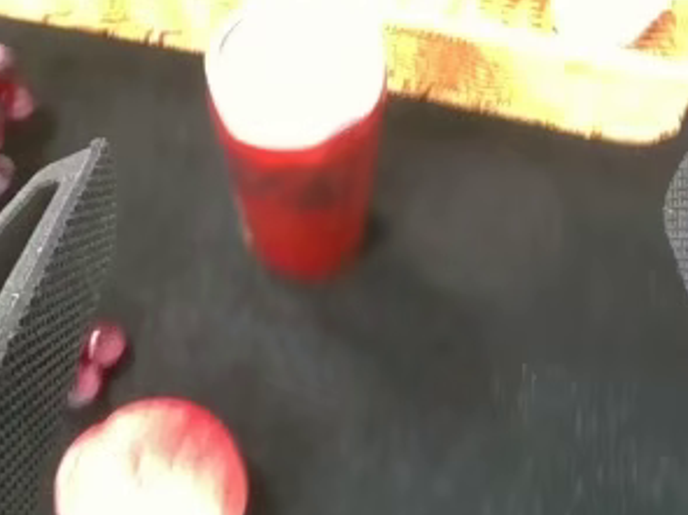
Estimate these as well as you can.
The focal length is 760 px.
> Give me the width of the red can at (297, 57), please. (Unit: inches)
approximately 2.0 inches
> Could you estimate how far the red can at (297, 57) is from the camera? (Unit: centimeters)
approximately 22.7 centimeters
